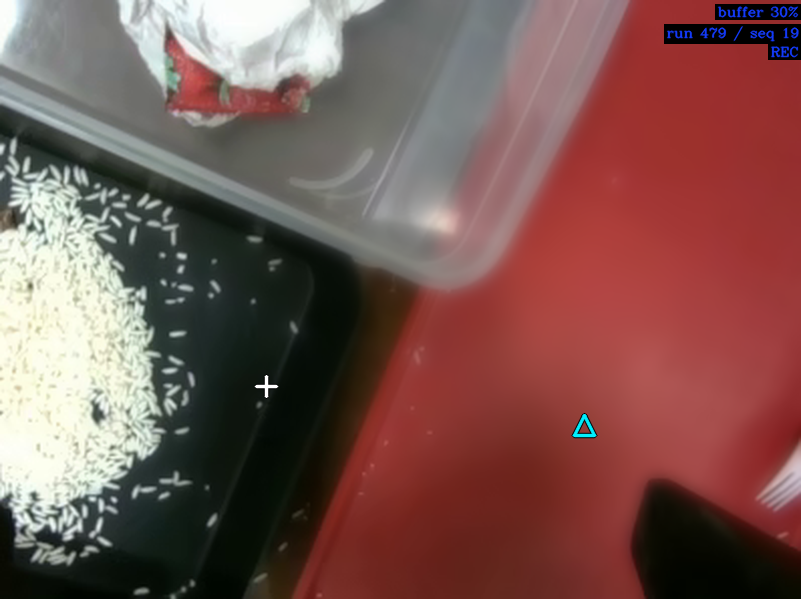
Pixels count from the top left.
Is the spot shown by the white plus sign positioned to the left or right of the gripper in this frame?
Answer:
It's left for the spot shown by the white plus sign.
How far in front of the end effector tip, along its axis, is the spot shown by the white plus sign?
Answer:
Around 16.8 centimetres to go.
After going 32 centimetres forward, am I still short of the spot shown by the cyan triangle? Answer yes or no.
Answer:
no
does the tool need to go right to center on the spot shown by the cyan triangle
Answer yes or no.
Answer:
yes
